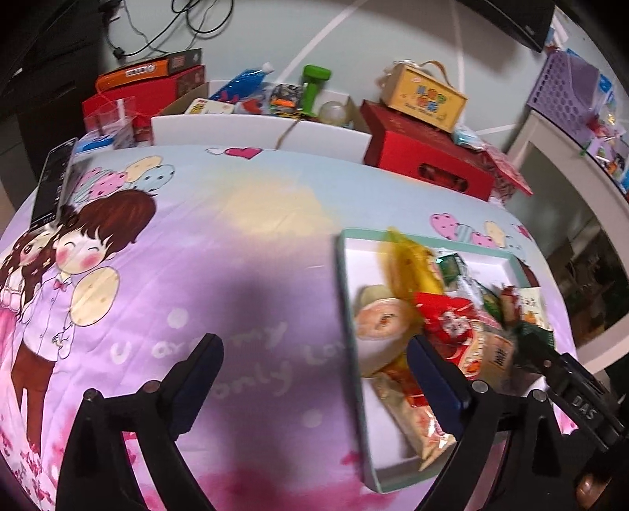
Q: How much farther from the camera is the point at <223, 167> than the point at <257, 377> (centimetres)? Just the number.
A: 12.8
Q: Is the point at <210, 394> nearer than 20 centimetres to the camera or not?
A: yep
Q: Depth reading at the point at <245, 296> (centimetres)? Just the number.
A: 19.8
Q: In this picture, how far from the camera is the point at <467, 294> (centimetres)? Just the number.
A: 18.0
Q: Estimate depth: the point at <369, 416>. [centimetres] Just the number.
A: 15.8
Q: Estimate depth: the point at <227, 125>. [centimetres] Just the number.
A: 33.7
Q: Taking depth into account, what's the distance between the point at <245, 296> and the point at <467, 294> (centimetres)? Just the number.
A: 19.4
